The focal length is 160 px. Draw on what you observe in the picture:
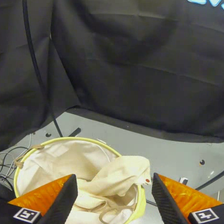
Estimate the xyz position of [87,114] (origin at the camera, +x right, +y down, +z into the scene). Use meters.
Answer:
(-0.197, 0.021, 1.199)

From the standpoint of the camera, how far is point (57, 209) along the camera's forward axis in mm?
83

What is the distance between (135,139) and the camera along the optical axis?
3.393 feet

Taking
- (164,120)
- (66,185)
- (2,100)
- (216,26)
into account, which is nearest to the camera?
(66,185)

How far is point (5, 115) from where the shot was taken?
884mm

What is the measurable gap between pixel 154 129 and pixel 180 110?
0.259 meters

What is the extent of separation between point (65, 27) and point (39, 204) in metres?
1.045

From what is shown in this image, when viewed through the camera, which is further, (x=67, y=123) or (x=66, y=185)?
(x=67, y=123)

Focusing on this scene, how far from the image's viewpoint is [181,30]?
649mm

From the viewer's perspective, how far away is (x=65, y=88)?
1.098 metres

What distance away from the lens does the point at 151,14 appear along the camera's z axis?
646 mm

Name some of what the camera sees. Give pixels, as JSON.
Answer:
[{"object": "cream garment", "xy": [100, 190]}, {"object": "laundry hamper", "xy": [22, 166]}]

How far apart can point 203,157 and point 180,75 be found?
0.658m

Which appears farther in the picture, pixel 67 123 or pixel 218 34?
pixel 67 123

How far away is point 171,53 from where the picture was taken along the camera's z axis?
75.3 cm

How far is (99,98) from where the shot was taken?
1083mm

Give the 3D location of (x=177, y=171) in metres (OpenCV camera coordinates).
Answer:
(0.405, 0.421, 0.828)

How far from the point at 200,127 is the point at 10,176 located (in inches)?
54.95
